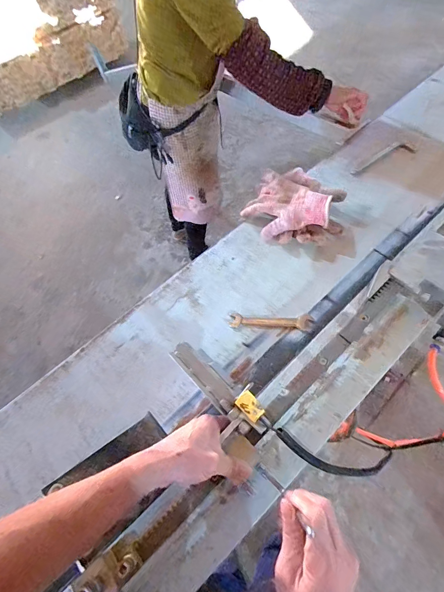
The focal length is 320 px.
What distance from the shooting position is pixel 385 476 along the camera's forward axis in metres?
1.176

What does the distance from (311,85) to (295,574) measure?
92.4cm

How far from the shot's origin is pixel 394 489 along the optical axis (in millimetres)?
1142

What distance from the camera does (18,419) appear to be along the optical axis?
0.523 meters

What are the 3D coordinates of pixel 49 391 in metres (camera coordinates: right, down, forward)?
(-0.293, 0.163, 0.538)

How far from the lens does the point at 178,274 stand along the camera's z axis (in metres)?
0.633

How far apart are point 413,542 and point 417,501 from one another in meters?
0.125

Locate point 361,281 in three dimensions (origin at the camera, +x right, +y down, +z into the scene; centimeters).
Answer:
(26.7, -2.7, 61.5)

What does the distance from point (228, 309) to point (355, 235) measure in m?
0.303

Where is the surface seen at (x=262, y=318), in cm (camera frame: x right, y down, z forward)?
(7.4, 4.1, 58.4)

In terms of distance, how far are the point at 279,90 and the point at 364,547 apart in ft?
4.651

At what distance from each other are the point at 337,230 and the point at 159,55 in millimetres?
703

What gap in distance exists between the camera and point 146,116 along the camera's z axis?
3.310 ft

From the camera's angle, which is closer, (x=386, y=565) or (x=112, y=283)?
(x=386, y=565)

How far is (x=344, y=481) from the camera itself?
119.6 cm

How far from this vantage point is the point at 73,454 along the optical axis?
50.2 cm

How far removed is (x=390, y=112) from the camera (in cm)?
85.1

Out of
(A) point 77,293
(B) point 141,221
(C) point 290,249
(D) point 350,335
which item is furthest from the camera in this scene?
(B) point 141,221

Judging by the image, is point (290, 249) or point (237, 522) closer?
point (237, 522)

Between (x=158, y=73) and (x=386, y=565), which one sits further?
(x=386, y=565)

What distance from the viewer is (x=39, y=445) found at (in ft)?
1.657

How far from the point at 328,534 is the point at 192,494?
0.173 metres

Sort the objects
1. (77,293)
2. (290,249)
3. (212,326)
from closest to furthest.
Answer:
1. (212,326)
2. (290,249)
3. (77,293)
